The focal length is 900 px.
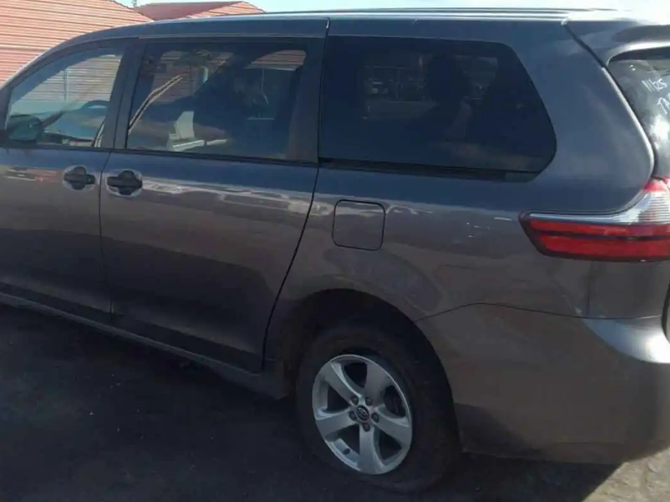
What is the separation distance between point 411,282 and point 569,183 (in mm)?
670

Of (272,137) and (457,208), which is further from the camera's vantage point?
(272,137)

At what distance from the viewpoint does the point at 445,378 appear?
3.40 meters

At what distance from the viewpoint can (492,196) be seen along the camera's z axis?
315 cm

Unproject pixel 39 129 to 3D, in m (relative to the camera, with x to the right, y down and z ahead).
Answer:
(-1.63, -0.67, 4.89)

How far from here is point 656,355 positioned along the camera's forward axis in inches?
118

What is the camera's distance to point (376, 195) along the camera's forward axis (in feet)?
11.2

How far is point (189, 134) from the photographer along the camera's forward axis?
4.18m

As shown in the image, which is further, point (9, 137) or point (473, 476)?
point (9, 137)

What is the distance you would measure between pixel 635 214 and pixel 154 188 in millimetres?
2208

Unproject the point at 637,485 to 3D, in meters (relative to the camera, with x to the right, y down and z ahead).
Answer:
(1.27, 0.98, 3.78)

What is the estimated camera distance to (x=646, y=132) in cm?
302

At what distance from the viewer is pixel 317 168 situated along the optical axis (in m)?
3.64

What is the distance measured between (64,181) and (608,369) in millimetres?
2906

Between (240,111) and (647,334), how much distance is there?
1.99 meters

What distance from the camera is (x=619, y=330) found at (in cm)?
299

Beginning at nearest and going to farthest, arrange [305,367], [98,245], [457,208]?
1. [457,208]
2. [305,367]
3. [98,245]

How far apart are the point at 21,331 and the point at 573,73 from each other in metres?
3.71

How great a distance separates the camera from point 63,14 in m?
36.1

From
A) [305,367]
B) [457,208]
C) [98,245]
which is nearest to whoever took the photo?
[457,208]

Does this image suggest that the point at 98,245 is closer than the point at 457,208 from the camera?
No

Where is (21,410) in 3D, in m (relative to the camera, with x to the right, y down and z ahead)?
(-1.52, 0.77, 4.29)

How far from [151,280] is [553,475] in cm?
204
